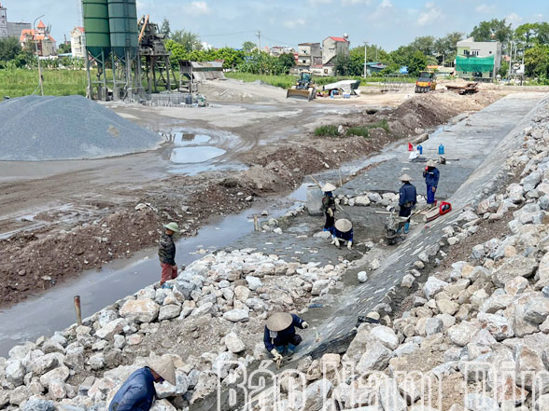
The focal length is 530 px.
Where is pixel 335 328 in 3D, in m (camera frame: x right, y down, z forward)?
(0.86, 1.71, 7.34)

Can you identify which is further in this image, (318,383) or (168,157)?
(168,157)

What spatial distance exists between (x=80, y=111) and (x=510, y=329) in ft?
70.2

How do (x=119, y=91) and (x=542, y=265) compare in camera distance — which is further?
(x=119, y=91)

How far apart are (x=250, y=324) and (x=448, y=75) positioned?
6667 cm

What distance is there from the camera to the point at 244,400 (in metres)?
6.34

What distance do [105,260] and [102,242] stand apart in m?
0.54

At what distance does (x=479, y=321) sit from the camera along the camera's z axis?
4.74 meters

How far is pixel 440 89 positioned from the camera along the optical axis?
46.2 m

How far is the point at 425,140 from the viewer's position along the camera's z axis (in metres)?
25.8

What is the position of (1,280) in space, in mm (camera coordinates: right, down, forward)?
(-5018, 1408, 10513)

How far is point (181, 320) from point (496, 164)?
11.1m

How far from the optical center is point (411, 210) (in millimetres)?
11922

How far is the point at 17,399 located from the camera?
635cm

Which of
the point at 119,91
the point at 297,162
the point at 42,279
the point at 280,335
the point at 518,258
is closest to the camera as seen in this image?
the point at 518,258

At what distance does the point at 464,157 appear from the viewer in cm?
2077

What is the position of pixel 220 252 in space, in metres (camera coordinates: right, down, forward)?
(-1.12, 1.00, 11.54)

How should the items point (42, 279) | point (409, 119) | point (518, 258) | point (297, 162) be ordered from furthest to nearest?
point (409, 119) → point (297, 162) → point (42, 279) → point (518, 258)

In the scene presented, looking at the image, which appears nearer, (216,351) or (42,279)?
(216,351)

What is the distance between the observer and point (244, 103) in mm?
41753

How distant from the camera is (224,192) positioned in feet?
53.1

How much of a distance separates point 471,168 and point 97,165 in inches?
534

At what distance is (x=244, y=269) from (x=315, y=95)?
36.4 meters
